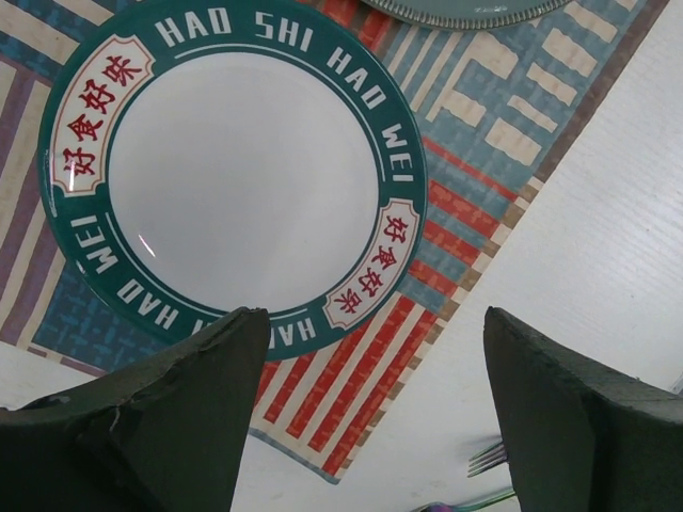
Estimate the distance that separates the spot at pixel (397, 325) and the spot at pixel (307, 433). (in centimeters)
approx 10.0 centimeters
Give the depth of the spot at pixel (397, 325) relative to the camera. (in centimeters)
It's 29.8 centimeters away.
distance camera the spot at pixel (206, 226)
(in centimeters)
I'd say 27.2 centimeters.
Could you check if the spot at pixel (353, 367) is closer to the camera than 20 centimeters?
no
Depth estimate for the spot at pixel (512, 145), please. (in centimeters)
26.3 centimeters, roughly.
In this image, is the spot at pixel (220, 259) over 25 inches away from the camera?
no
